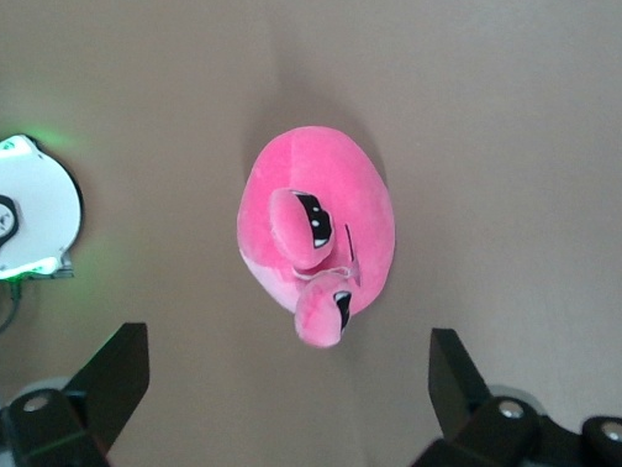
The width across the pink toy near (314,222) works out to 141 mm.
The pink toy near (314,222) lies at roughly 339 mm from the camera.
